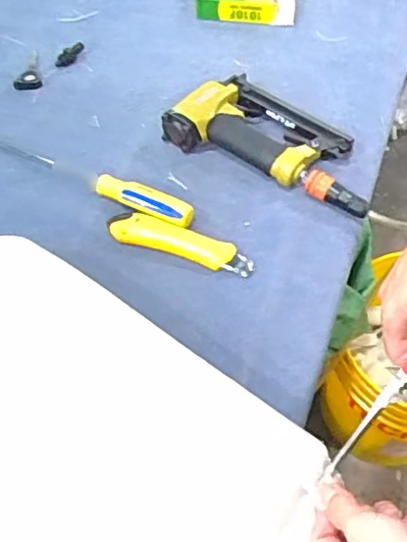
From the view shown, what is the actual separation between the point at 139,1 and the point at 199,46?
0.529 ft

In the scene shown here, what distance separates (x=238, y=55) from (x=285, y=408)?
0.512 meters

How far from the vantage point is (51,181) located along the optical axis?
2.294 feet

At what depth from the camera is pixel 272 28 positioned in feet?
2.896

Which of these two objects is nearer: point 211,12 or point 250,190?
point 250,190

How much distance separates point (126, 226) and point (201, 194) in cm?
10.1

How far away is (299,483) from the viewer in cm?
47.6

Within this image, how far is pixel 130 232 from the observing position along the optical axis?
65.0 cm

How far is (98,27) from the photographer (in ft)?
2.904

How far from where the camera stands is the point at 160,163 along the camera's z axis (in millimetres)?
724

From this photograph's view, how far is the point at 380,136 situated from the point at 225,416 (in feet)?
1.444

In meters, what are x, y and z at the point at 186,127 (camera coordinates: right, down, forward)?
(-0.019, -0.168, 0.705)

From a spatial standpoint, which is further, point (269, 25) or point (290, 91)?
point (269, 25)

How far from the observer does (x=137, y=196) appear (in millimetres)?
666

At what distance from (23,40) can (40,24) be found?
43mm

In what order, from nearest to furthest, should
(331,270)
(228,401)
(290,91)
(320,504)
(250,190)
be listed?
1. (320,504)
2. (228,401)
3. (331,270)
4. (250,190)
5. (290,91)

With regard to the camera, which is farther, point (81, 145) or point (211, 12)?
point (211, 12)

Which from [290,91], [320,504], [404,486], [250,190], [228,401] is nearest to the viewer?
[320,504]

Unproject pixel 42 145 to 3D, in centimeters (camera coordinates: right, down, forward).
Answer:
(-19.4, -15.1, 73.8)

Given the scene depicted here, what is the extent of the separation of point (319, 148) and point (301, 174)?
45 millimetres

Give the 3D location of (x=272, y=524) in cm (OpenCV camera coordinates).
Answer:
(5.2, 19.1, 46.3)

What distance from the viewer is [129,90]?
79.4 centimetres

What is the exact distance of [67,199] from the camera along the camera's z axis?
0.681 meters
